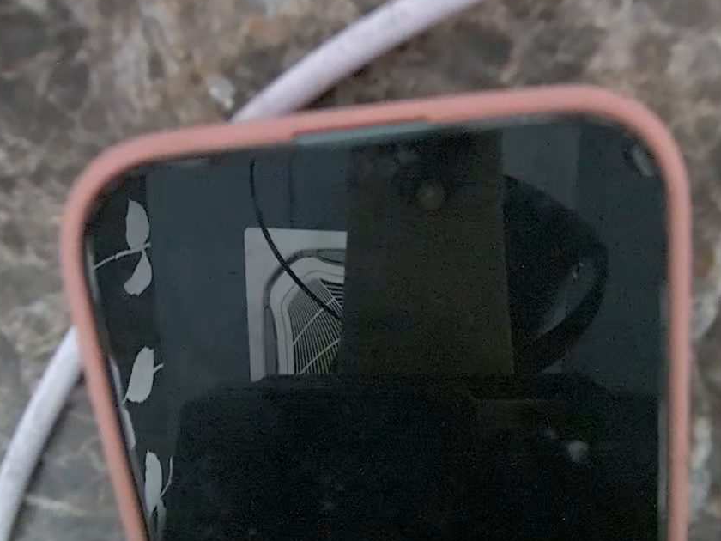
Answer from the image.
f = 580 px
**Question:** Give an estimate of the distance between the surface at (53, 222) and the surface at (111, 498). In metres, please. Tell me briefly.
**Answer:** Around 0.040 m, point to point.

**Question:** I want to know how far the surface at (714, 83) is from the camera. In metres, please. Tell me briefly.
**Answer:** 0.075 m, roughly.

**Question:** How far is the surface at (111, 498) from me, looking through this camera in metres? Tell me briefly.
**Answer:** Somewhere near 0.093 m.

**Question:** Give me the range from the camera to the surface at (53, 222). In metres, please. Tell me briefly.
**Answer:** Somewhere near 0.086 m.

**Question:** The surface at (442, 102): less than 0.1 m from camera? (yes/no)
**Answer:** yes

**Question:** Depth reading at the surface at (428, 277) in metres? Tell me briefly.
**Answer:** It's 0.075 m away.

